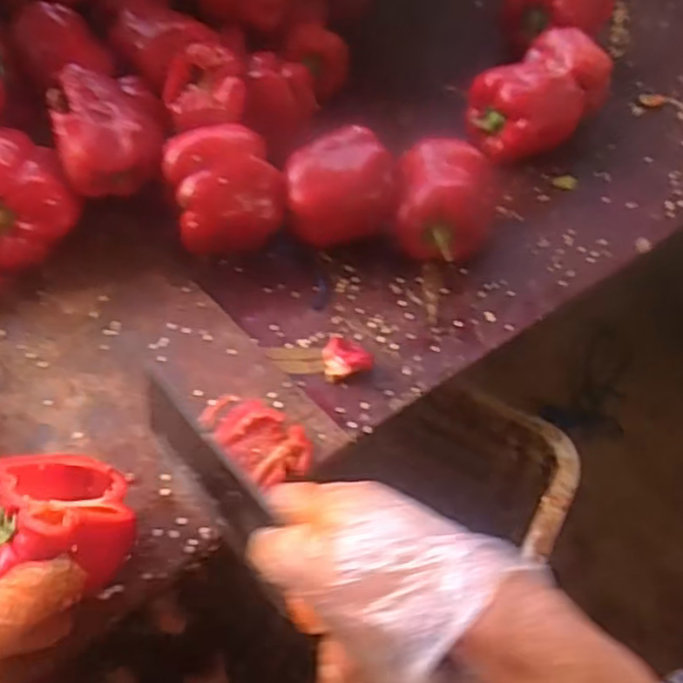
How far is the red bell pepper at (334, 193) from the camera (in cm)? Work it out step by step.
Edge pixels: (343, 126), (342, 243)
Physical size ≈ 9.7 cm
Apparent size = √((343 − 342)² + (243 − 126)²) = 117 px
Focal length ≈ 700 px
Distance from the camera = focal length × physical size / apparent size = 700 × 9.7 / 117 = 58.0 cm
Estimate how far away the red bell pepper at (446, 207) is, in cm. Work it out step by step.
Edge pixels: (446, 138), (446, 261)
Physical size ≈ 10.4 cm
Apparent size = 261 − 138 = 123 px
Distance from the camera = focal length × physical size / apparent size = 700 × 10.4 / 123 = 59.2 cm
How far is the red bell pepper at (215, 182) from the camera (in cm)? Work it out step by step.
Edge pixels: (223, 123), (223, 254)
Physical size ≈ 10.5 cm
Apparent size = 254 − 123 = 131 px
Distance from the camera = focal length × physical size / apparent size = 700 × 10.5 / 131 = 56.1 cm
